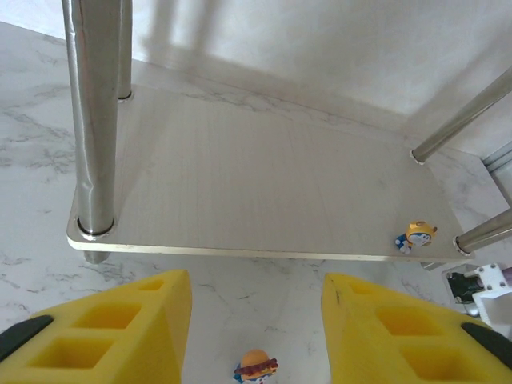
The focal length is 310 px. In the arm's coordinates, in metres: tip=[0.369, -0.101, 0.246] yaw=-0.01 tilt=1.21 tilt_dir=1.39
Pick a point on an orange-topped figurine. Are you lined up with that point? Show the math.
Orange-topped figurine: at (254, 368)
Spot straight below the gripper: (163, 366)
Offset right in the picture ≈ 0.080 m
Offset up in the picture ≈ 0.007 m
Picture right, in the arm's axes = (cos(yaw), sin(yaw)) = (cos(-0.01), sin(-0.01)) = (1.000, -0.010)
Picture up, in the arm's axes = (-sin(yaw), cos(yaw)) = (0.010, 1.000)
Move = offset right × picture right + offset up × picture up = 0.080 × (1.000, -0.010) + 0.007 × (0.010, 1.000) = (0.080, 0.006) m
Target = tip + move = (0.369, -0.101) + (0.080, 0.006) = (0.449, -0.095) m
Length of the move = √(0.080² + 0.006²) = 0.080 m
Lined up (within 0.02 m)? 0.080 ≥ 0.02, so no
